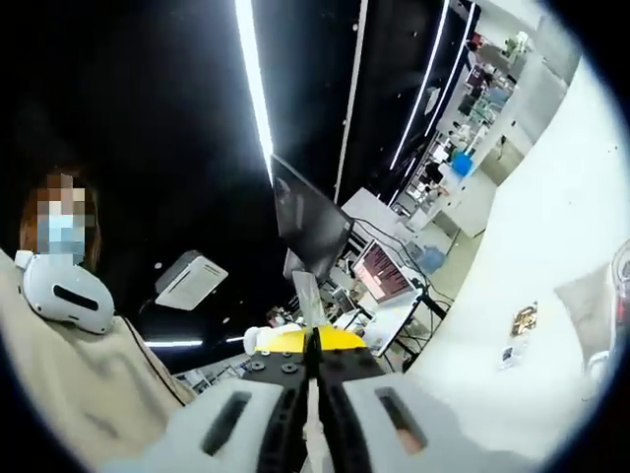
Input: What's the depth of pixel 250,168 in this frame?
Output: Roughly 2270 millimeters from the viewpoint.
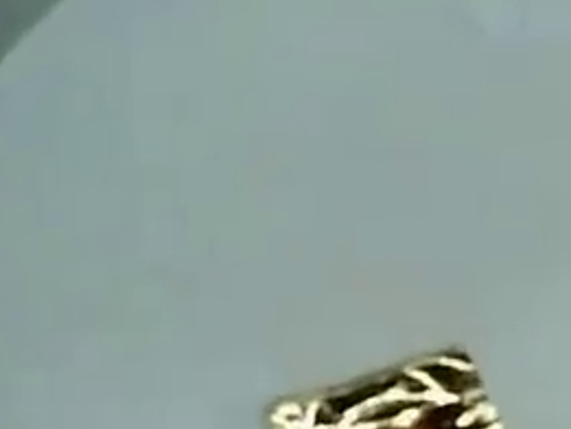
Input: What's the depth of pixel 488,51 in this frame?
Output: Roughly 260 millimeters from the viewpoint.
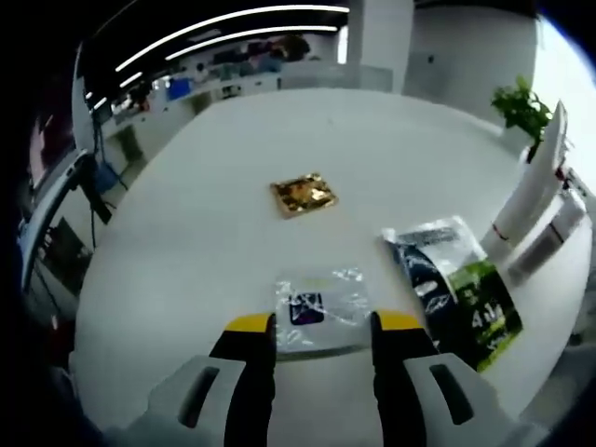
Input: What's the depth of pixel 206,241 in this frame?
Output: Roughly 174 millimeters from the viewpoint.
